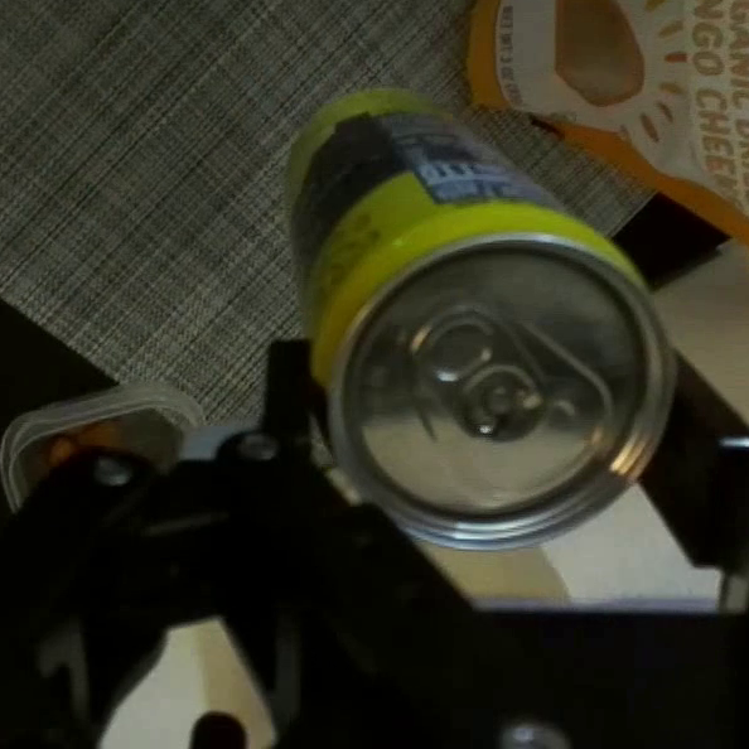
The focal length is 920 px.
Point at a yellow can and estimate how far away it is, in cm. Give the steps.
Location: (496, 362)
Edges: (341, 467), (553, 198)
Span in the image = sqrt((553 - 341)**2 + (467 - 198)**2) = 342 px
Actual span ~ 5.5 cm
Depth = focal length * actual span / span in the image = 920 * 5.5 / 342 = 14.8 cm
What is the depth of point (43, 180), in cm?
38.2
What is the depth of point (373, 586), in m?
0.089
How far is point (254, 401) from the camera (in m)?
0.465
